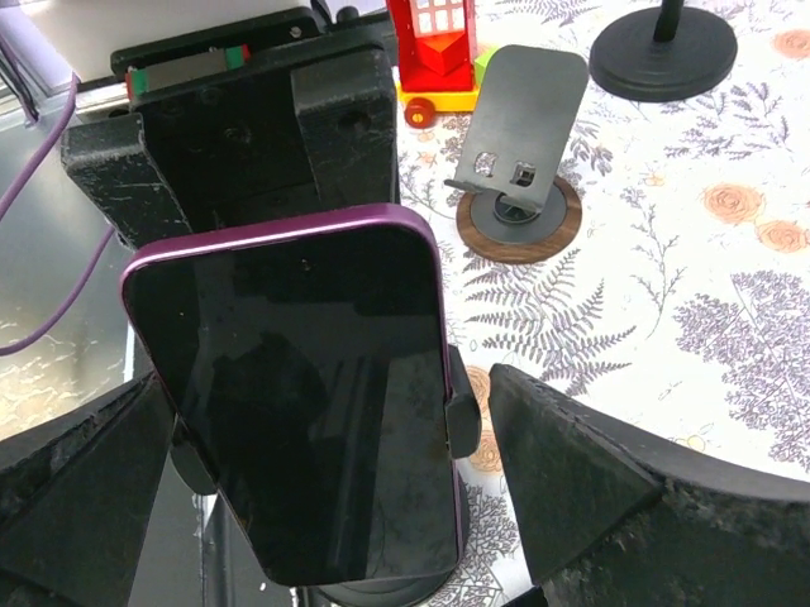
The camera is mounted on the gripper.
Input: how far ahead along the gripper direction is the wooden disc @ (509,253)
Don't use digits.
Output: twenty-one centimetres
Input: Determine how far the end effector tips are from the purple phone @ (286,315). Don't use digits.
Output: three centimetres
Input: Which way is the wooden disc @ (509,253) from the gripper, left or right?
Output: right
